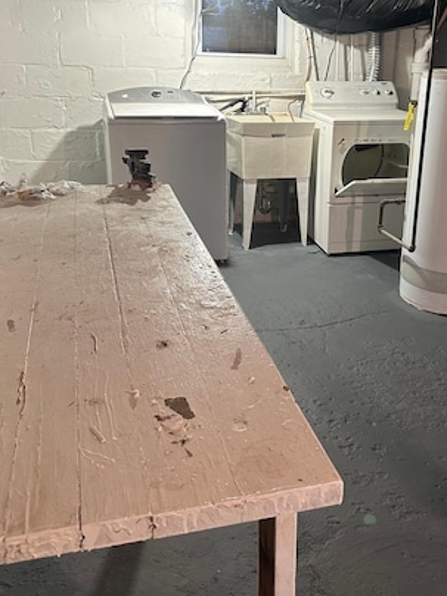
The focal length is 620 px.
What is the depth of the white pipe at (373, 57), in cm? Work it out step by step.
Opposite edges: (376, 32), (374, 81)
Actual size ~ 36.0 cm
Size in pixels = sqrt((376 - 374)**2 + (81 - 32)**2) = 49 px
Depth = focal length * actual size / size in pixels = 620 * 36.0 / 49 = 455.5 cm
